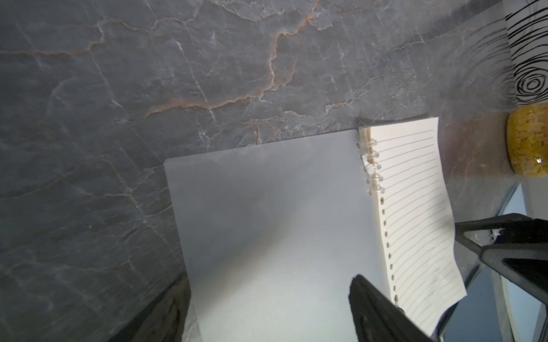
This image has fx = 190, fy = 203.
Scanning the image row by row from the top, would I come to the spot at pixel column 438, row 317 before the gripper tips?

No

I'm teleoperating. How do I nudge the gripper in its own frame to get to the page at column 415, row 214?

Right: 0.152 m, down: 0.040 m and forward: 0.100 m

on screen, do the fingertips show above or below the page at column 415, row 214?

Below

